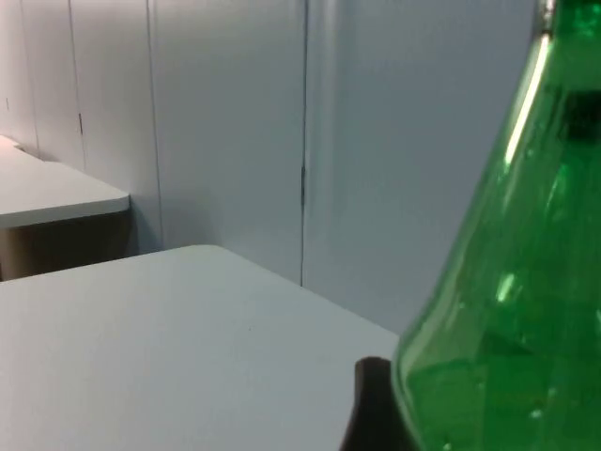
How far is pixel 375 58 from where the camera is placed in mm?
517

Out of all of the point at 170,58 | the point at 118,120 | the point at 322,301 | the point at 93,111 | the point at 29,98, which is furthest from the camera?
the point at 29,98

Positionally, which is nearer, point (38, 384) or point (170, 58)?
point (38, 384)

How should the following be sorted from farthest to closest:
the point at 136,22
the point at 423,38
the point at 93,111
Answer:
the point at 93,111 → the point at 136,22 → the point at 423,38

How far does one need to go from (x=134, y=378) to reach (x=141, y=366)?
1.9 cm

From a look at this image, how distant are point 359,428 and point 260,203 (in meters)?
0.627

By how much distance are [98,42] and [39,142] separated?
1.771 feet

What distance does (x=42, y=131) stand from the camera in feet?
4.789

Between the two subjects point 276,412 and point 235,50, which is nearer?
point 276,412

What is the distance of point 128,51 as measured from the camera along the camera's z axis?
95.9 cm

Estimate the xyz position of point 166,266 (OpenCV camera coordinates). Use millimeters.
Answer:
(-168, 31, 723)

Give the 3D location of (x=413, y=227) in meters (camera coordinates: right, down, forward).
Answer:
(0.099, -0.012, 0.499)

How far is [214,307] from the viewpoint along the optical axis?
604 mm

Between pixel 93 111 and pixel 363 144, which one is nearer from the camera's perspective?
pixel 363 144

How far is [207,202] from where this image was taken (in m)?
0.815

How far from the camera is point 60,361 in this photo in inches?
19.19

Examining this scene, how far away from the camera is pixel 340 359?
0.502 m

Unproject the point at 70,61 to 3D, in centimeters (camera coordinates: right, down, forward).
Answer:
(-47.8, -37.7, 120.8)

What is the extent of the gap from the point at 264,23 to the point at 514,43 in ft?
1.055

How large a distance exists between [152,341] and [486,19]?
1.267 ft

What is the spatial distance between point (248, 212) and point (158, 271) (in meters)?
0.133

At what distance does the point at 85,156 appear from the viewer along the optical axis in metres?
1.227

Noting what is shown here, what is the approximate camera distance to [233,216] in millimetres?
763
